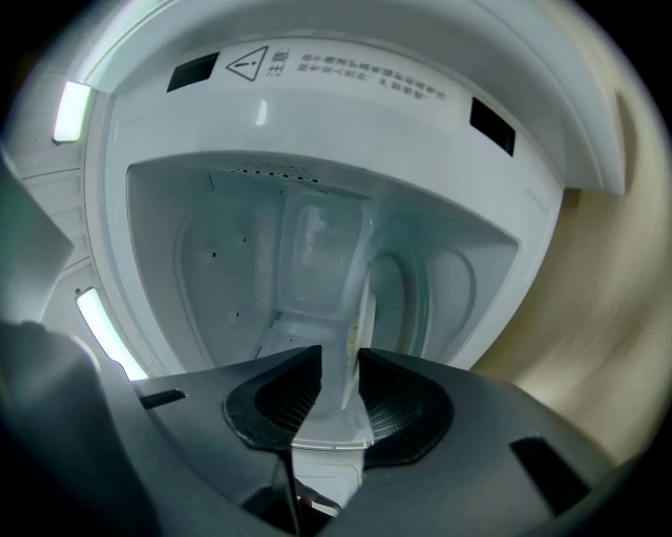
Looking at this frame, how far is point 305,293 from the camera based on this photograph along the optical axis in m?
0.348

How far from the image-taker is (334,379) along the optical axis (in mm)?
244

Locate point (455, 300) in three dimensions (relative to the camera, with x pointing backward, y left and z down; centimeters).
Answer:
(-8.8, -7.6, 2.1)

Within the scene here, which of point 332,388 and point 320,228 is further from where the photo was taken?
point 320,228

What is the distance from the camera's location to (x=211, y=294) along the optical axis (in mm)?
134

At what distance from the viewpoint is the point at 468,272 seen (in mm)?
81

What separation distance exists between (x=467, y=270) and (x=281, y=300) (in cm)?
34.2

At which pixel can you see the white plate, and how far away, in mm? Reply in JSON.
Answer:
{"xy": [352, 305], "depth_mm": 348}

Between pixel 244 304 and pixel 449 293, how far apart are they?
0.242 meters

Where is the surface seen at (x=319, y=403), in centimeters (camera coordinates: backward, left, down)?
(-20.4, 2.8, 21.3)

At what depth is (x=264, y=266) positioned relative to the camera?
0.264 metres

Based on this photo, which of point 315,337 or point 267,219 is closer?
point 267,219

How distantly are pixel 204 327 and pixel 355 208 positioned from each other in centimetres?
28.1

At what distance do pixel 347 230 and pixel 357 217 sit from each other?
0.102ft

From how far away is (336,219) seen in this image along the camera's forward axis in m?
0.290

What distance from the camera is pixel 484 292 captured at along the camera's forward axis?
0.222 feet

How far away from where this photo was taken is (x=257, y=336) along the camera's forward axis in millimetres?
261

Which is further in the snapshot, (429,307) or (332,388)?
(332,388)
